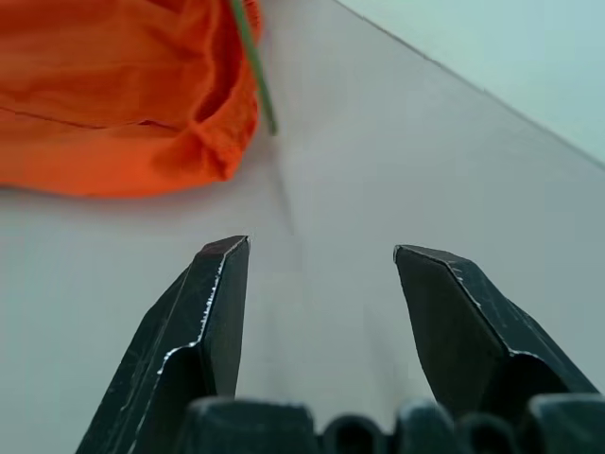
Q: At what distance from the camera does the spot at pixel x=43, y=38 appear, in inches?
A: 10.6
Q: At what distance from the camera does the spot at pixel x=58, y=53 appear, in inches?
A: 10.4
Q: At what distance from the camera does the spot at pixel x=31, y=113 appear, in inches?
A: 9.5
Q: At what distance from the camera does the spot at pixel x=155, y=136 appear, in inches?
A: 8.6
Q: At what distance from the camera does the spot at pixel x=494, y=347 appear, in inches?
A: 2.3
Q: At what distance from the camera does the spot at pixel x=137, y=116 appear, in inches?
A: 9.6
